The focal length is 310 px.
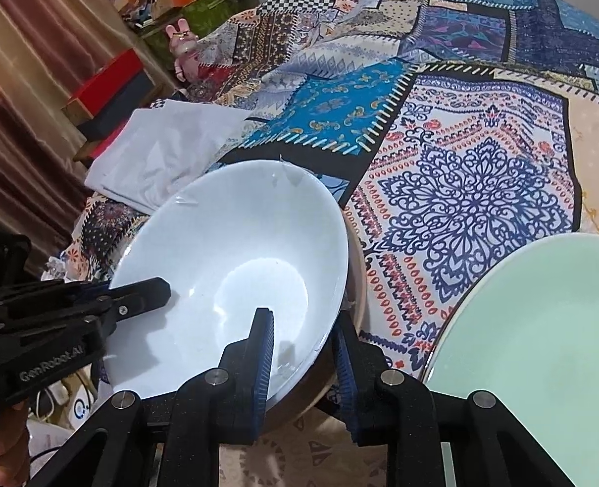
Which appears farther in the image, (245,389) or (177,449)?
(245,389)

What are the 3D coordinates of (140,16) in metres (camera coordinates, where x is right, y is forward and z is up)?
(-0.811, 1.087, 1.170)

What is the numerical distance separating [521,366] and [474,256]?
7.4 cm

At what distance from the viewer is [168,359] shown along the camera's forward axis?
0.495ft

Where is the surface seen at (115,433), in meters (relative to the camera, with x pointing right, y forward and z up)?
(-0.041, 0.050, -0.043)

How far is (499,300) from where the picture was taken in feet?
0.405

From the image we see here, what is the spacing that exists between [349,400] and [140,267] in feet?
0.502

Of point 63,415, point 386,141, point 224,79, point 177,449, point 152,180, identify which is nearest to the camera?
point 177,449

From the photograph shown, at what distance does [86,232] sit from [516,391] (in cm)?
72.3

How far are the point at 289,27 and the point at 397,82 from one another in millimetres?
642

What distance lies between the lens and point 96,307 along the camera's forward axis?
12.5 cm

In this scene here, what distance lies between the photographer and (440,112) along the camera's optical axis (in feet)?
0.812

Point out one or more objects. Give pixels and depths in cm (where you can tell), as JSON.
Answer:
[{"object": "bench", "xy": [479, 194], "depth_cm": 18.5}, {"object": "pale green glazed plate", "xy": [569, 363]}]

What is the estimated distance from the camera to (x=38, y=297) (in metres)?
0.136

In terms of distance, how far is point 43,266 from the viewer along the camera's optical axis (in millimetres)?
1211

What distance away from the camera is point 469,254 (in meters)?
0.167

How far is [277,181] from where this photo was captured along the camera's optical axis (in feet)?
0.513

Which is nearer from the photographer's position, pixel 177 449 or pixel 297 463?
pixel 177 449
